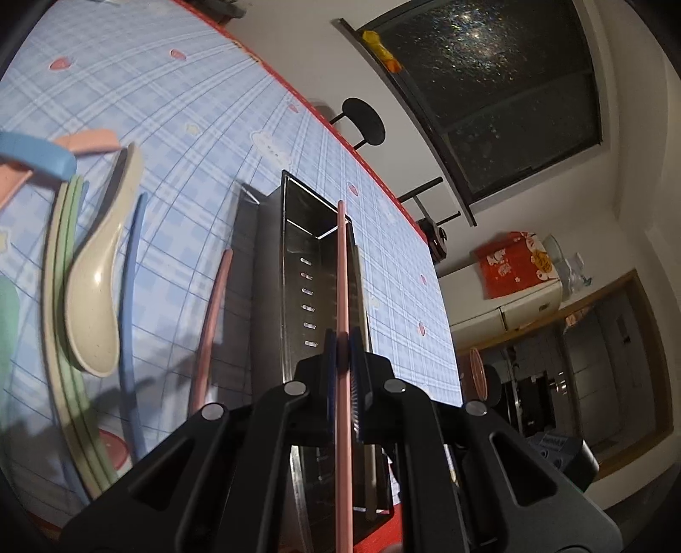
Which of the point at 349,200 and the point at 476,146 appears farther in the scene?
the point at 476,146

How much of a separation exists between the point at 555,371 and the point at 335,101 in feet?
13.135

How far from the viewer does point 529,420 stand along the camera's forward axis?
2456 mm

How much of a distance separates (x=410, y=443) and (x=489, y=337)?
2.177 metres

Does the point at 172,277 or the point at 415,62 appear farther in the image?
the point at 415,62

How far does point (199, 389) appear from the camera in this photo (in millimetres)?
119

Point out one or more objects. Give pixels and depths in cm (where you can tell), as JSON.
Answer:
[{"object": "blue chopstick", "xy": [129, 306], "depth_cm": 10.4}, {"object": "blue spoon", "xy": [38, 155]}, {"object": "cream spoon", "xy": [96, 306]}, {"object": "pink chopstick", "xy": [341, 272]}]

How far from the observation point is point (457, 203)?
157.1 centimetres

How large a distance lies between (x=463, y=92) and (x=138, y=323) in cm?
159.5

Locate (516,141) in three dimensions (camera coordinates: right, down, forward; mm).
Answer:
(1143, -860, 1262)

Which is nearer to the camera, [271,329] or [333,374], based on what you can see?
[333,374]

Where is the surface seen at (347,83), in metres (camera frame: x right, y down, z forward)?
(0.029, -0.866, 0.972)

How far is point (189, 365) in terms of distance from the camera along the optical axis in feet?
0.405

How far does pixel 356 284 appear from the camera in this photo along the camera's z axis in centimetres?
23.3

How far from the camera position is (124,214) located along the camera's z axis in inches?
4.11

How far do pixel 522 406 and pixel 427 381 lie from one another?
365.3 centimetres

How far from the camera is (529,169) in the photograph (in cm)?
142.4

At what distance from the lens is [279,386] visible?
7.9cm
